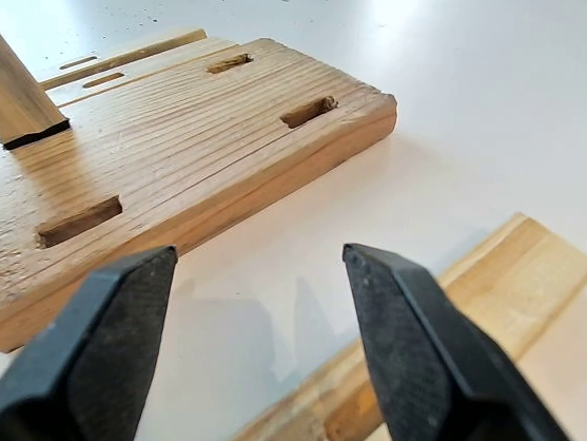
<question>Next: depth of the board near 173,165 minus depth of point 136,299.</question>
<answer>Around 80 mm</answer>
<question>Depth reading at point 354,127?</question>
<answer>Around 177 mm</answer>
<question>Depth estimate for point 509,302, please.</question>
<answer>Around 115 mm</answer>
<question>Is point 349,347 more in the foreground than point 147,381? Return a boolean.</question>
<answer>False</answer>
